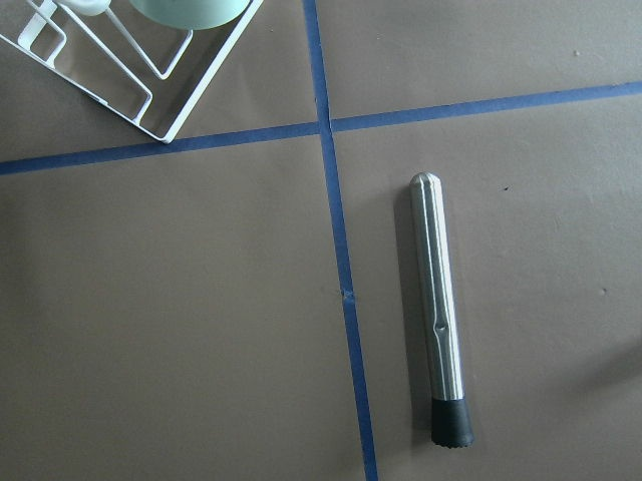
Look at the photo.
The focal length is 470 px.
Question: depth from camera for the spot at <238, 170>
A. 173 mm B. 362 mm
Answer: B

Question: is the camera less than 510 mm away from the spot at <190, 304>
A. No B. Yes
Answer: B

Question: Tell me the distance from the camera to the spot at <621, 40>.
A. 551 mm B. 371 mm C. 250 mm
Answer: B

